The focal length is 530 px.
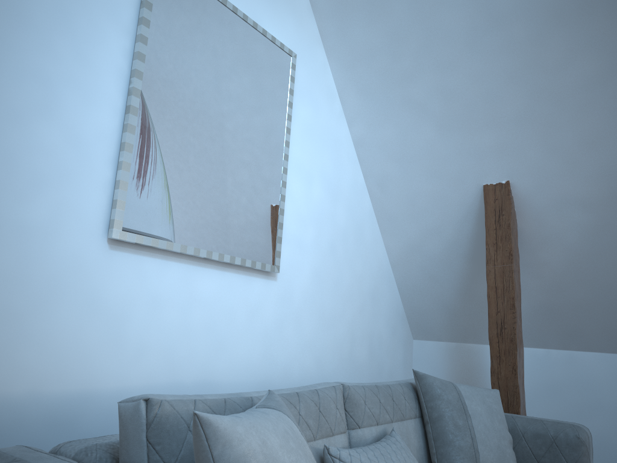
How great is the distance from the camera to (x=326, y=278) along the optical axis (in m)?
3.07

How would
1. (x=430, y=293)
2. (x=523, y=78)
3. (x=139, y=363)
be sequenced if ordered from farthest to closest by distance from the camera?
1. (x=430, y=293)
2. (x=523, y=78)
3. (x=139, y=363)

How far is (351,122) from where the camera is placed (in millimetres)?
3338

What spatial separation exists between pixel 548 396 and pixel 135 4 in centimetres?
323

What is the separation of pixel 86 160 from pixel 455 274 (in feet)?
8.11

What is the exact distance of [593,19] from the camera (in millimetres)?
2461

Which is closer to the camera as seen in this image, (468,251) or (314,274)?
(314,274)

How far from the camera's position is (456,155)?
3.11 m

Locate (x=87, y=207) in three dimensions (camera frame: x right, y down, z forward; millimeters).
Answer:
(-767, -82, 1852)

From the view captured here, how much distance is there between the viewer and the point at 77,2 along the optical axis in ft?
6.10

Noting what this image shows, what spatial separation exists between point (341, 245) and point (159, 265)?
1378 millimetres

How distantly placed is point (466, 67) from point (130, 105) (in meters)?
1.77

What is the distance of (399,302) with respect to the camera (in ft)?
12.6

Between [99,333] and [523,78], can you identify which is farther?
[523,78]

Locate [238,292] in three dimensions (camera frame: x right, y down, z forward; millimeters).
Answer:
(-323, 279, 2459)

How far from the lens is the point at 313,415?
1777mm

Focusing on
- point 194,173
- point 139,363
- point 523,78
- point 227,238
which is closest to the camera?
point 139,363

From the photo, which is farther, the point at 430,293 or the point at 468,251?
the point at 430,293

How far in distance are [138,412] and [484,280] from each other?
2.65 metres

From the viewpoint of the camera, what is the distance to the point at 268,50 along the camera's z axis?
2.68 metres

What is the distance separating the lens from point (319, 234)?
3.03 m

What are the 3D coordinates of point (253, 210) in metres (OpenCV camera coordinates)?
(-0.26, -0.10, 2.53)

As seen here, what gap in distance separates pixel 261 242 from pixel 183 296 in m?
0.52
